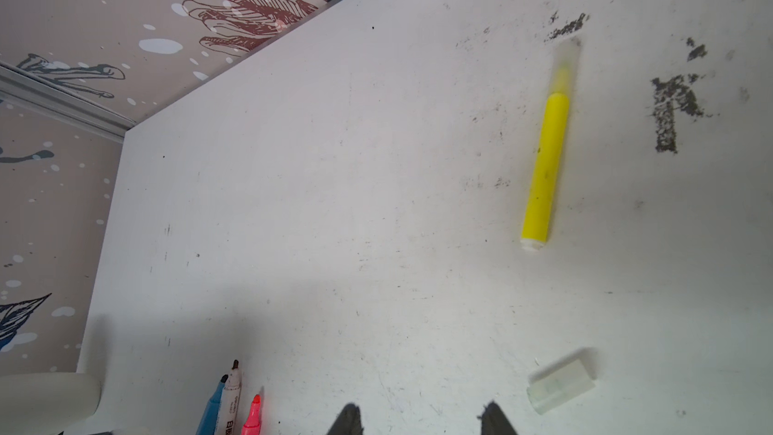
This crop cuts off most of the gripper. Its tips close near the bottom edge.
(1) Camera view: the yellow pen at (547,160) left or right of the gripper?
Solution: Right.
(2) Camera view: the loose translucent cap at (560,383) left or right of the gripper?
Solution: Right.
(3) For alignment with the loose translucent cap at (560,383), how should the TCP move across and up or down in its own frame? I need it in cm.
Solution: Right: 8.1 cm / down: 6.0 cm.
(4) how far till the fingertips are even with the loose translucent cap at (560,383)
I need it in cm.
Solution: 6.5 cm.
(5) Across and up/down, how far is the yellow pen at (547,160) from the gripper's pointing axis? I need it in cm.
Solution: Right: 8.2 cm / up: 4.2 cm.
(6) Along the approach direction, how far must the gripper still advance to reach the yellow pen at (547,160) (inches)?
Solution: 5.6 in.
